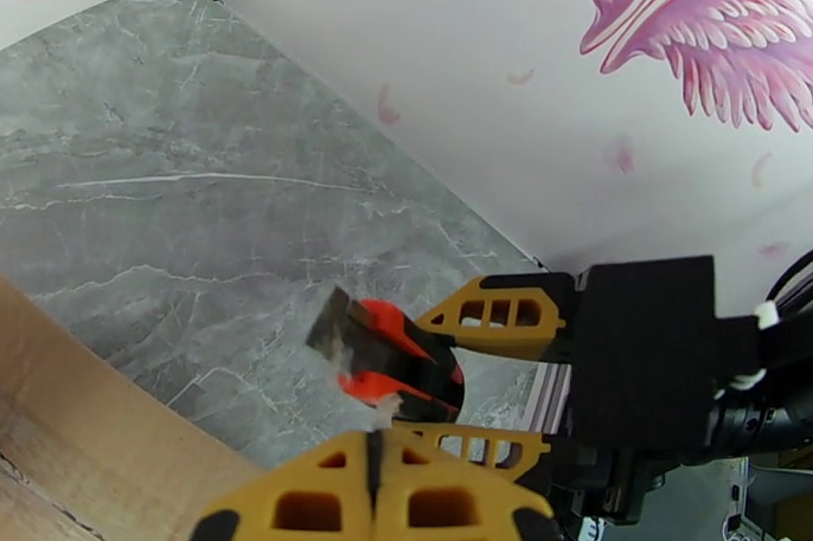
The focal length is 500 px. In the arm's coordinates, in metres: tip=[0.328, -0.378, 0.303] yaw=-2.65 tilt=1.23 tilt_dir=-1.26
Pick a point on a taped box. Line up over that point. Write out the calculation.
Taped box: at (45, 452)
Spot straight below the gripper: (191, 505)
Error right in the picture ≈ -0.085 m
Error up in the picture ≈ -0.006 m, after correcting for the viewing angle (in raw pixels, the point is above the landing spot)
Picture right, in the arm's axes = (cos(yaw), sin(yaw)) = (cos(-2.65), sin(-2.65)) = (-0.882, -0.472)
Picture up, in the arm's axes = (-sin(yaw), cos(yaw)) = (0.472, -0.882)
Move = error right × picture right + error up × picture up = -0.085 × (-0.882, -0.472) + (-0.006) × (0.472, -0.882) = (0.072, 0.045) m
Goal = tip + move = (0.328, -0.378) + (0.072, 0.045) = (0.400, -0.333) m
Distance to move = √(0.072² + 0.045²) = 0.085 m
Lined up already (within 0.02 m)? 0.085 ≥ 0.02, so no
